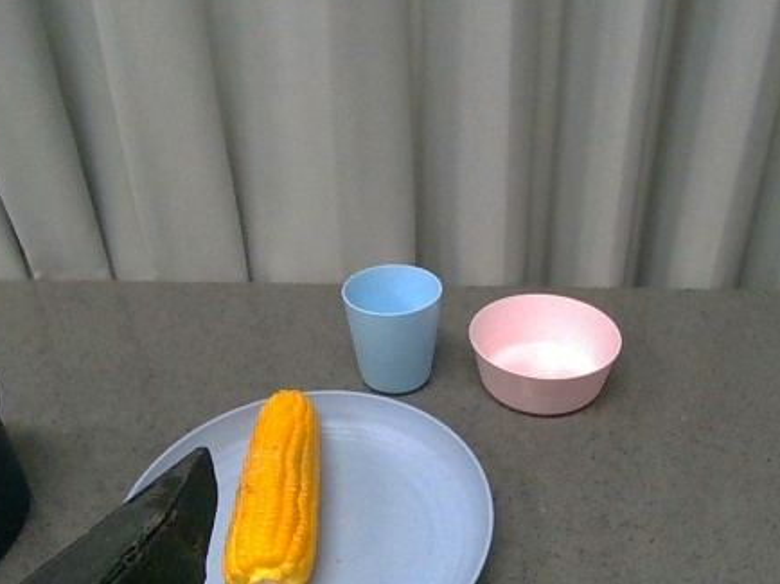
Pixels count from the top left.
Query: After rotating the picture a whole turn, is the blue cup at pixel (x=394, y=297) on the left or right of the corn at pixel (x=270, y=543)?
Result: right
Query: Cutting the print down the middle and keeping only the right piece, would you still have most of the corn at pixel (x=270, y=543)?
Result: no
Query: Suppose a depth-based mist overlay is applied to the picture. Which of the corn at pixel (x=270, y=543) or the blue cup at pixel (x=394, y=297) would be hidden less by the mist?
Result: the corn
Query: A person stands in front of the camera, facing it. Which of their hands, right or left, is nearer to the pink bowl at pixel (x=547, y=349)?
Result: left
